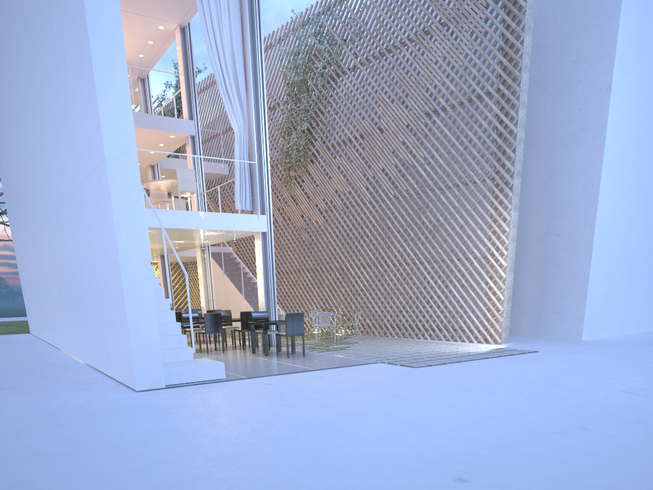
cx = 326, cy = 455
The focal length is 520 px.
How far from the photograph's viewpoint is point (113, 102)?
304 cm

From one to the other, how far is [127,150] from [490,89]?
3.92 metres

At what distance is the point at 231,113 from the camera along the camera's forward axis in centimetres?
530

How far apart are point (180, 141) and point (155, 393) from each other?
5.32m

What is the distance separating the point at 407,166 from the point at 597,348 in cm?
306

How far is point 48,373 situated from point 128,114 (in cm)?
227

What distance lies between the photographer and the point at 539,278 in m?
6.27

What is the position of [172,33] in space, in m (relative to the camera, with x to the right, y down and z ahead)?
(-1.94, -5.31, 6.60)

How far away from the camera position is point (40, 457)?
7.02 feet

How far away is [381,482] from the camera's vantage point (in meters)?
1.76

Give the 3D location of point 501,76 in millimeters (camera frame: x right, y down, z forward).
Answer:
(1726, -3738, 5175)

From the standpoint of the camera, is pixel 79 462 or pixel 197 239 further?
pixel 197 239

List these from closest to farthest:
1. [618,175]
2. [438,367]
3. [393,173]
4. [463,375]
[463,375] < [438,367] < [618,175] < [393,173]

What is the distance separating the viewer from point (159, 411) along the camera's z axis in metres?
2.91

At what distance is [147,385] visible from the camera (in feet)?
11.6

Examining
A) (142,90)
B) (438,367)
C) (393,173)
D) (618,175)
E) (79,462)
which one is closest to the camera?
(79,462)

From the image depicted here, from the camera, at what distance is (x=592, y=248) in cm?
568

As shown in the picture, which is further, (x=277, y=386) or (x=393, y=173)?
(x=393, y=173)

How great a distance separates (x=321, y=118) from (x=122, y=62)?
4752mm

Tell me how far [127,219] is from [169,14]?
477cm

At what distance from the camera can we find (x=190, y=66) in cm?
655

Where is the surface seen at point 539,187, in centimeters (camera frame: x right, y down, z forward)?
(246, -309, 605)

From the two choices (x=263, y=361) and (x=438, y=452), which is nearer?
(x=438, y=452)
